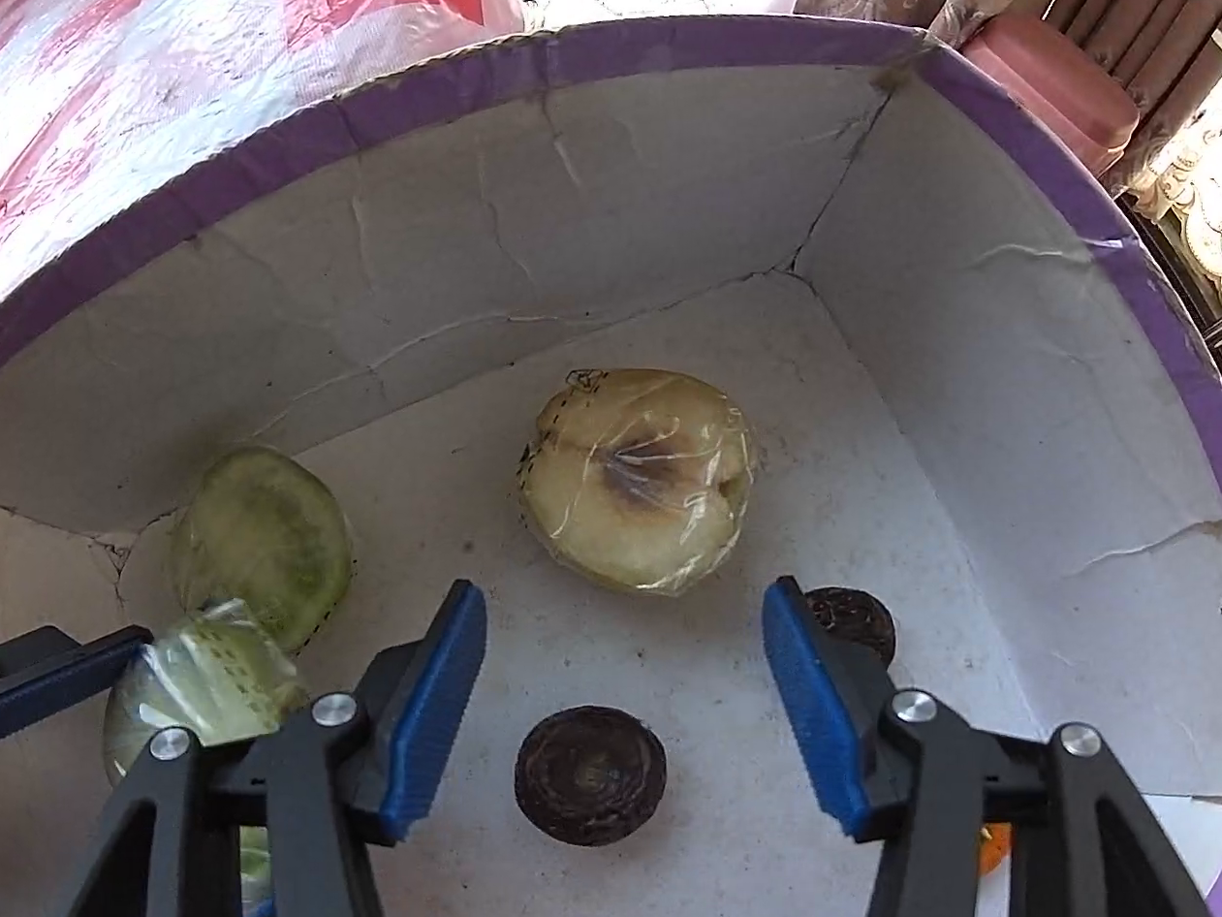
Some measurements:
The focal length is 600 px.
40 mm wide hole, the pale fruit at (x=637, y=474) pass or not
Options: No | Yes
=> No
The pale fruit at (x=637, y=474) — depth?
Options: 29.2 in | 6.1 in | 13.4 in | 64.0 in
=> 6.1 in
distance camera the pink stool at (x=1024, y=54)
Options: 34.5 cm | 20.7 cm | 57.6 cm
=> 57.6 cm
